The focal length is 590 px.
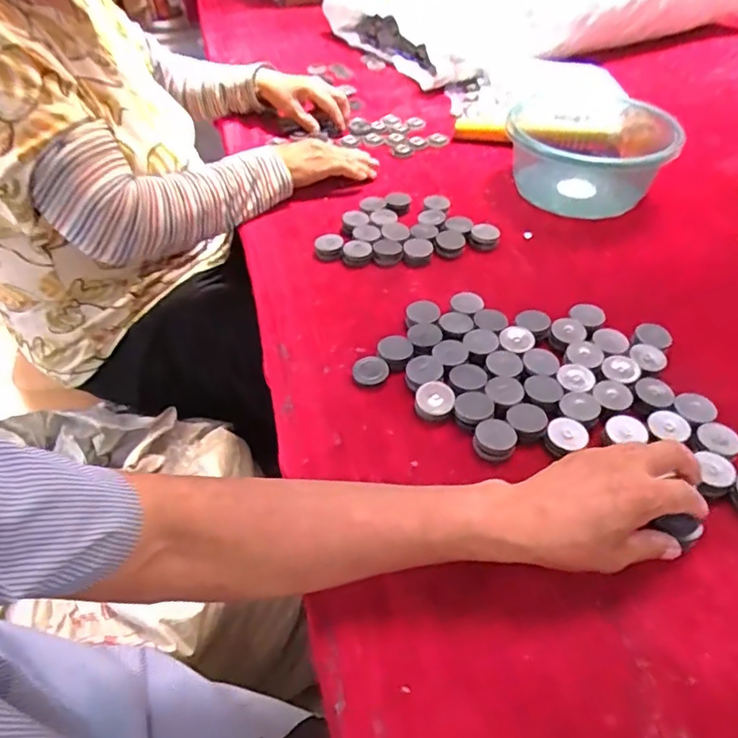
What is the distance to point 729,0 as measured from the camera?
1184 millimetres

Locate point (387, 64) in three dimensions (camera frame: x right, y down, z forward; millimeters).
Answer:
(37, -594, 1144)

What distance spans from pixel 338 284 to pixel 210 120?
51.0 centimetres

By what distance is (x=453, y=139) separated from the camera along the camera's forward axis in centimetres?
87.5

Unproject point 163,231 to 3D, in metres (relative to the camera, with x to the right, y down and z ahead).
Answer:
(-0.229, -0.153, 0.654)

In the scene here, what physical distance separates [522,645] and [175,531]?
0.231 m

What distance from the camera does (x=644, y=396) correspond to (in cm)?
51.2

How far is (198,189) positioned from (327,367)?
0.276 meters

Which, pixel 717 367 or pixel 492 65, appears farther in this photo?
pixel 492 65

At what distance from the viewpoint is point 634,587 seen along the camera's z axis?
0.405 m

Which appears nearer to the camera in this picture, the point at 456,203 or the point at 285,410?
the point at 285,410

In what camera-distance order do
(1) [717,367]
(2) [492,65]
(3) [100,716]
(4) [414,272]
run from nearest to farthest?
(3) [100,716] → (1) [717,367] → (4) [414,272] → (2) [492,65]

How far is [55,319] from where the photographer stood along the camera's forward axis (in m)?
0.771

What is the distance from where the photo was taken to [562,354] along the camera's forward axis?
1.819 ft

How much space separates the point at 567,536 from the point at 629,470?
0.060 metres

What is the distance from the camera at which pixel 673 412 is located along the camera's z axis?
49.4cm

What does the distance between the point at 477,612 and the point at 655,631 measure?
117 mm

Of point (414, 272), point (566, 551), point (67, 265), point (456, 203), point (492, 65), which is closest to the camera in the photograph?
point (566, 551)

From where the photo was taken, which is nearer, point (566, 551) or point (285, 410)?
point (566, 551)

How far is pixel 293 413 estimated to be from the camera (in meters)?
0.514

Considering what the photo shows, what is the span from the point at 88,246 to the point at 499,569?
0.537 m

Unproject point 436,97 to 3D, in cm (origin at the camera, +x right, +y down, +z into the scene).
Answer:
(11.5, -46.4, 100.3)

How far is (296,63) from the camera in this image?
4.081 feet
